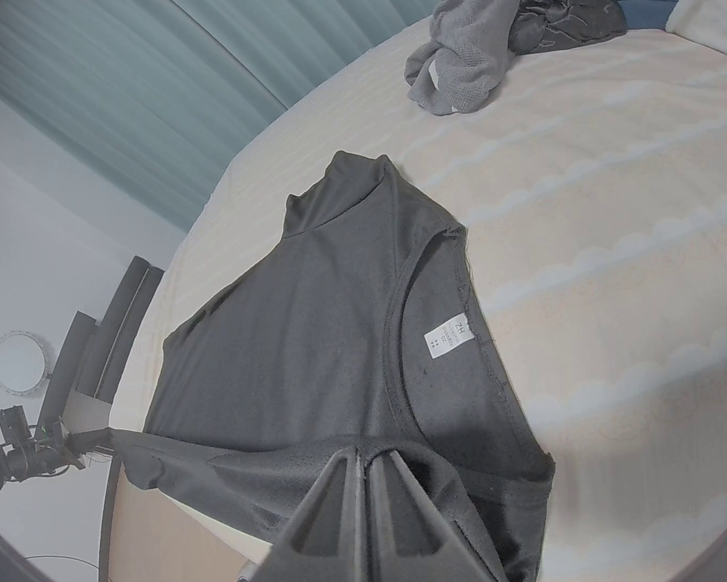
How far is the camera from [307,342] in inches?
10.05

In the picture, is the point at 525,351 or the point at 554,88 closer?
the point at 525,351

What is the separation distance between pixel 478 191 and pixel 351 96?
0.579 metres

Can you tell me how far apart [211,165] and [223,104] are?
524mm

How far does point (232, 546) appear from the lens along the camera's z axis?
193 millimetres

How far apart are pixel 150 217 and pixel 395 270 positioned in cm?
289.6

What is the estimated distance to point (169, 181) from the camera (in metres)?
1.955

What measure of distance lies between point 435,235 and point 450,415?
0.139 m

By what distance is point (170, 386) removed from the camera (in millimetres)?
395

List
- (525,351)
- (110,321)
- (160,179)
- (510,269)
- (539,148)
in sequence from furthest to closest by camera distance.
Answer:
(160,179) → (110,321) → (539,148) → (510,269) → (525,351)

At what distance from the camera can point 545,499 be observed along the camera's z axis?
0.096 meters

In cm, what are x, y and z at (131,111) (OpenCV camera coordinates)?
(-163.6, -130.2, 140.8)

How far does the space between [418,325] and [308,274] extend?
155mm

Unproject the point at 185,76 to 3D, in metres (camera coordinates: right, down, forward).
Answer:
(-1.068, -1.322, 1.261)

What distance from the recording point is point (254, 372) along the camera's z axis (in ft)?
0.922

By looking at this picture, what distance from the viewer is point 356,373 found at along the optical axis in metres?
0.206

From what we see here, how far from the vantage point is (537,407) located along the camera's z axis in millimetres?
128

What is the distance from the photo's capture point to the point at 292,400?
0.229 m

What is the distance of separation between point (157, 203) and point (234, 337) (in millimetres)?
2682

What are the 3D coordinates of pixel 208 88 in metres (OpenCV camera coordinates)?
(-0.931, -1.243, 1.341)

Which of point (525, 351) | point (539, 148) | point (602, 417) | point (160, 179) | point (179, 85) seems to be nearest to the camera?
point (602, 417)

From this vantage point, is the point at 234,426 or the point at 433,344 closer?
the point at 433,344

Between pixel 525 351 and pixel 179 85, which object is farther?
pixel 179 85
